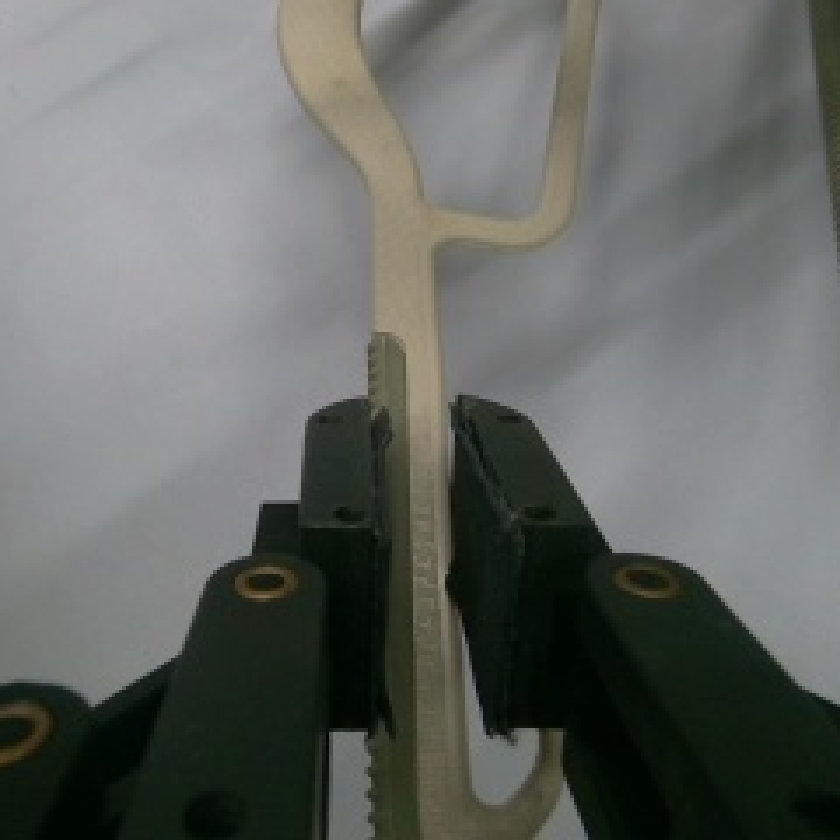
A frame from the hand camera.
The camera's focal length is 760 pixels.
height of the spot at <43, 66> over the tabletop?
approximately 0.0 cm
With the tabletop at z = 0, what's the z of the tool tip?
approximately 4.0 cm
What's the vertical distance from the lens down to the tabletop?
approximately 14.5 cm
